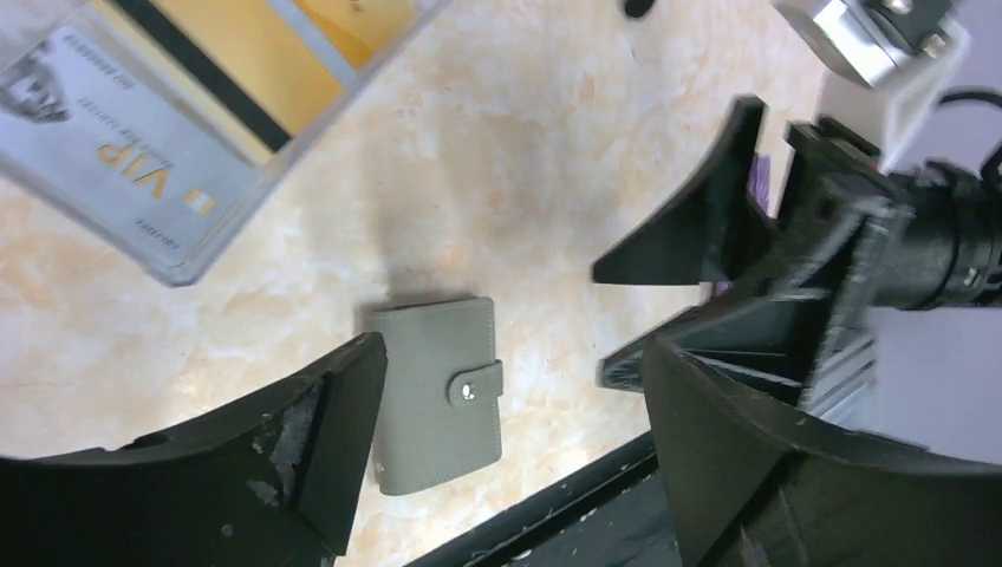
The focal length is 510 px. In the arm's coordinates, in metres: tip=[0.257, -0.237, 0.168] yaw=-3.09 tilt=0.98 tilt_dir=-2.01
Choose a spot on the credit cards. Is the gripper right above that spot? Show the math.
Credit cards: at (236, 60)
Where the gripper would land: (345, 308)
Gap right in the picture ≈ -0.052 m
Gap up in the picture ≈ 0.116 m
Picture right, in the arm's axes = (cos(yaw), sin(yaw)) = (cos(-3.09), sin(-3.09)) = (-0.999, -0.052)
Picture up, in the arm's axes = (-sin(yaw), cos(yaw)) = (0.052, -0.999)
Move = gap right · picture right + gap up · picture up = -0.052 · (-0.999, -0.052) + 0.116 · (0.052, -0.999) = (0.058, -0.113) m
Goal = tip + move = (0.257, -0.237) + (0.058, -0.113) = (0.315, -0.350) m
Distance to move = √(0.058² + (-0.113)²) = 0.127 m
Lined up (within 0.02 m)? 0.127 ≥ 0.02, so no
